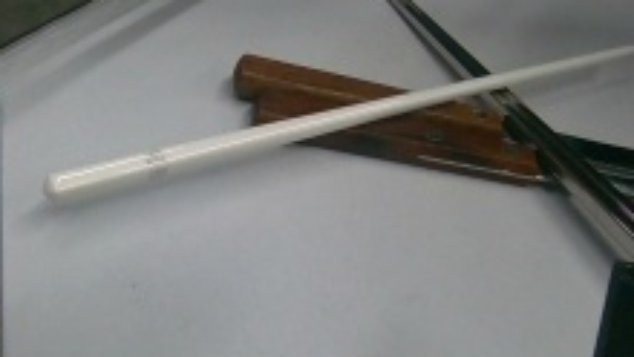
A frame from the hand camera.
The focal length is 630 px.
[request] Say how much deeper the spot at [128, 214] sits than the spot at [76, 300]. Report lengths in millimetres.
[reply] 25
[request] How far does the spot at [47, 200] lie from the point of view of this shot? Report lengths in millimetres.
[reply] 173
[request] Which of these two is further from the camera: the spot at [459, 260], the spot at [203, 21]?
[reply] spot at [203, 21]
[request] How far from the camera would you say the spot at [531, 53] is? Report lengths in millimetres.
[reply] 304
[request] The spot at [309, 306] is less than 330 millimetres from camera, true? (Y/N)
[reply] Y.
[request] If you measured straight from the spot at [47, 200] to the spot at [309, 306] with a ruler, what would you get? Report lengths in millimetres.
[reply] 81
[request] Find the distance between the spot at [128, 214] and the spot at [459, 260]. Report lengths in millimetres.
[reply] 100
